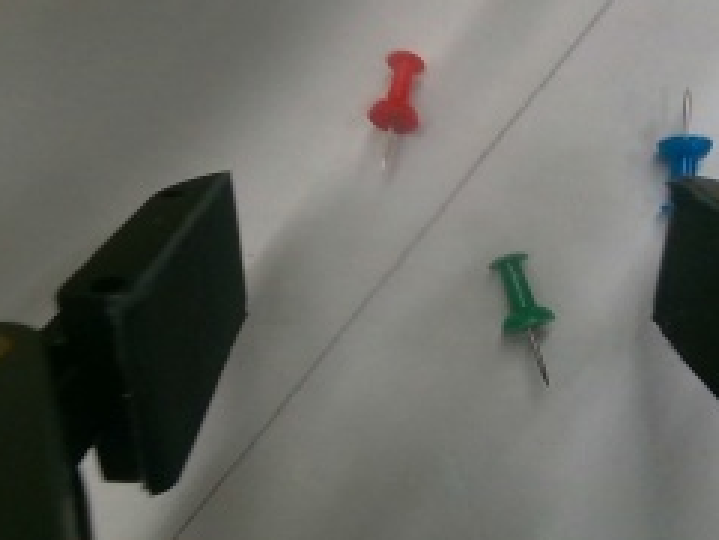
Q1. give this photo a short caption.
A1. push pins between gripper jaws

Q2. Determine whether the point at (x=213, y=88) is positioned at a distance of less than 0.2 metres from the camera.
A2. yes

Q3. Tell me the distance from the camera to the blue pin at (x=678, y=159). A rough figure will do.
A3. roughly 0.11 metres

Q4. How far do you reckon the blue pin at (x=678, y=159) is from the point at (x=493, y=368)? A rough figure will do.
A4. roughly 0.05 metres

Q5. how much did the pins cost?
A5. can't tell from the photo

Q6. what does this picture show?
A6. three push pins, one red, one green and one blue, lie on a pale surface between two black gripper jaws.

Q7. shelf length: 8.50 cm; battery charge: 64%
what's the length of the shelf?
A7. 8.50 cm

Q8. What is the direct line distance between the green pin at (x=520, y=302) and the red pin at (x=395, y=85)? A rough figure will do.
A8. roughly 0.04 metres

